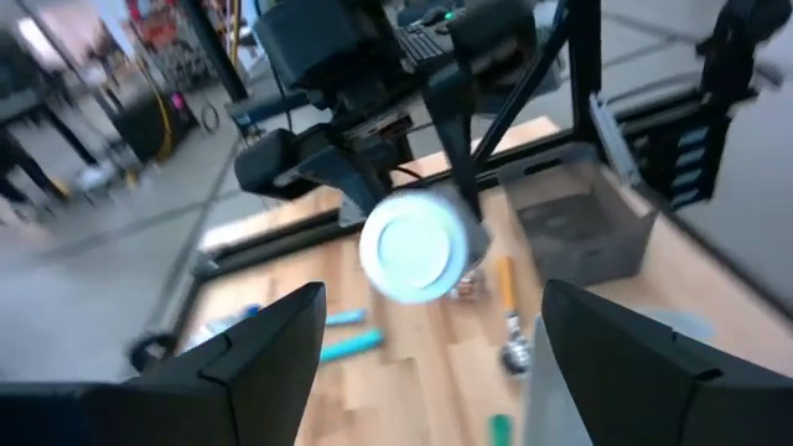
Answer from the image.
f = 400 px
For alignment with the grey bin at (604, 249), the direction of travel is right.
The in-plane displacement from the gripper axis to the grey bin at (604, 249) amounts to 212mm right and 117mm down.
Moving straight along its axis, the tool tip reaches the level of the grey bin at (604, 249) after 307mm.
